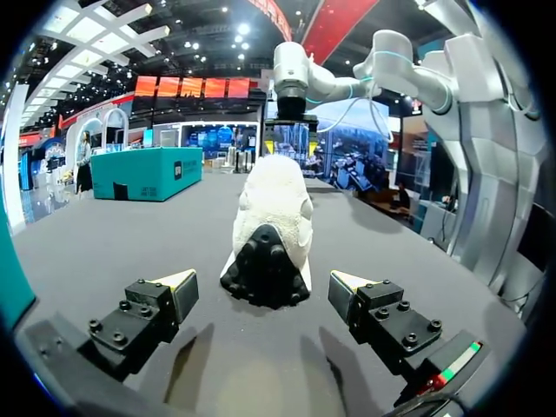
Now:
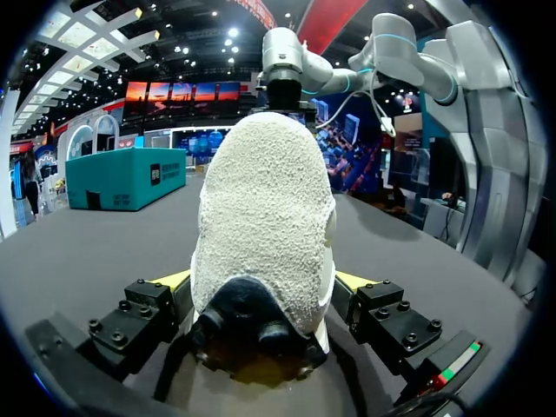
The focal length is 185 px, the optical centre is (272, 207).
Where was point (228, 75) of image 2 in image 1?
[238, 70]
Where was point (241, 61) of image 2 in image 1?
[251, 57]
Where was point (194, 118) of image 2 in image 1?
[203, 113]
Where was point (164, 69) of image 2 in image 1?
[174, 63]
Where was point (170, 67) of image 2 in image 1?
[180, 62]
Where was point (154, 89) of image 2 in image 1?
[163, 83]
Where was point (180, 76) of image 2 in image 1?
[189, 71]
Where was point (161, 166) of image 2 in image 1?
[182, 163]
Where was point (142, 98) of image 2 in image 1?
[151, 92]
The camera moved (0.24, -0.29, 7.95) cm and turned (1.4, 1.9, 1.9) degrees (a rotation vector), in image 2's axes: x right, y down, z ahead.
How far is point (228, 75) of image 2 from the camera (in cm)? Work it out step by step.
Match in image 1: (238, 70)
Lens distortion: too large to triangulate
Estimated depth ≈ 459.3 cm
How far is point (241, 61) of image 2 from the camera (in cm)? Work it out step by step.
Match in image 1: (251, 57)
Lens distortion: too large to triangulate
Estimated depth ≈ 427.4 cm
